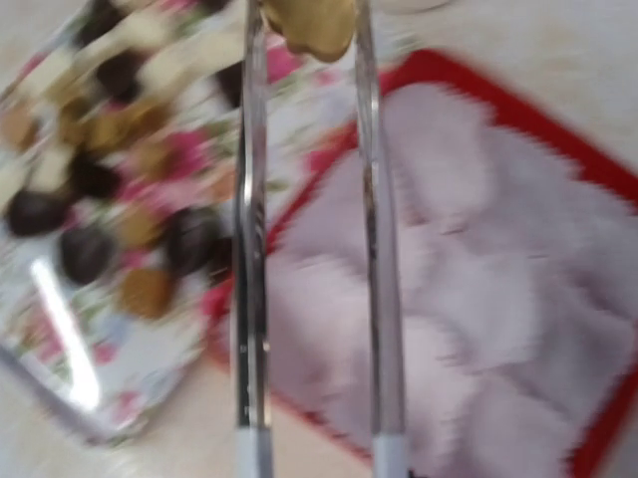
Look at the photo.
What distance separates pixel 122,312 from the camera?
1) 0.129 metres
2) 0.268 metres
2)
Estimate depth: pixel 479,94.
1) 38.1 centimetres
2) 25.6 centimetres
2)
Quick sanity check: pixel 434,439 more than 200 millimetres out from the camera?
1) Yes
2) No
1)
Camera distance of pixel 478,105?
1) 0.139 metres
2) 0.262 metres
2)
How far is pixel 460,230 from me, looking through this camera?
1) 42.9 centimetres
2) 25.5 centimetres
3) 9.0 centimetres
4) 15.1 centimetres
2)
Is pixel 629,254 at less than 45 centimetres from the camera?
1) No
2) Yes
2)
